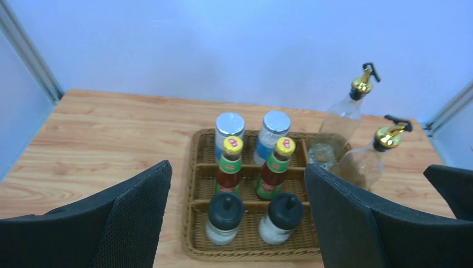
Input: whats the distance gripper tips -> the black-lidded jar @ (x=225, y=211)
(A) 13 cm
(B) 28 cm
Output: B
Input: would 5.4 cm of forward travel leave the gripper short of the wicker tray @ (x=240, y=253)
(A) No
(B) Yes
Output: A
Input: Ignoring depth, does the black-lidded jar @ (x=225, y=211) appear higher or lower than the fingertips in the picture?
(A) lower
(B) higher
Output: A
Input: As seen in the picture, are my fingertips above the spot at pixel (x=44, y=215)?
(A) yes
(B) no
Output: A
